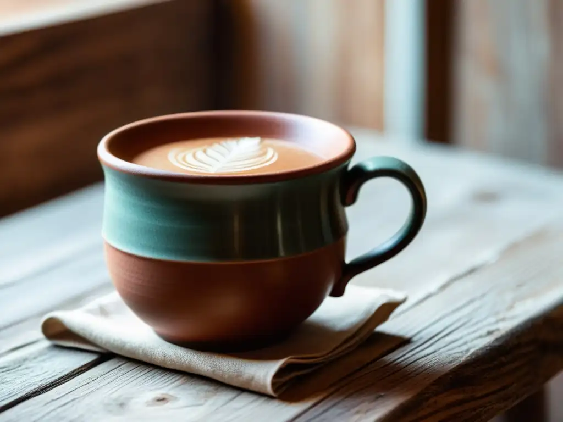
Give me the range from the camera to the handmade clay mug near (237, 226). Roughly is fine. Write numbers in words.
forty-eight centimetres

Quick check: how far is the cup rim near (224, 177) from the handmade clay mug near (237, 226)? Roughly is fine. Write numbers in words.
two centimetres

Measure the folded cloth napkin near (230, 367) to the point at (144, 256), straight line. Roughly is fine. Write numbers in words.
six centimetres

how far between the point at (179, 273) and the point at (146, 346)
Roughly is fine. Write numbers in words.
five centimetres

